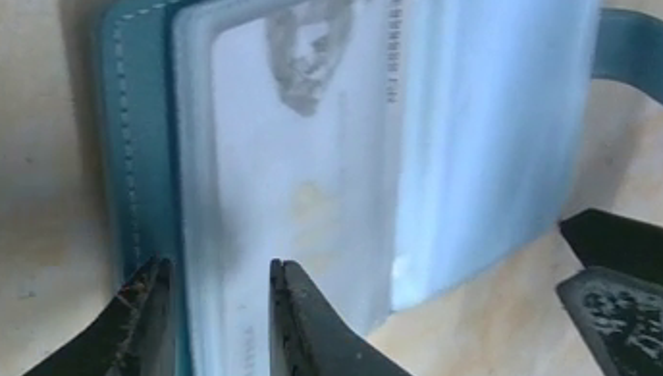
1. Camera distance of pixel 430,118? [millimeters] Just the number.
194
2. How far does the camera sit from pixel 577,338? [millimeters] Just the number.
346
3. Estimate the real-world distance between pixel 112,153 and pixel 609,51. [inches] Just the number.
6.4
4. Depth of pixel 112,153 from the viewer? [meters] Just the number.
0.134
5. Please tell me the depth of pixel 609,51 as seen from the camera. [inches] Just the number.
9.6
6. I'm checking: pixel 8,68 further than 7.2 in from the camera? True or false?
False.
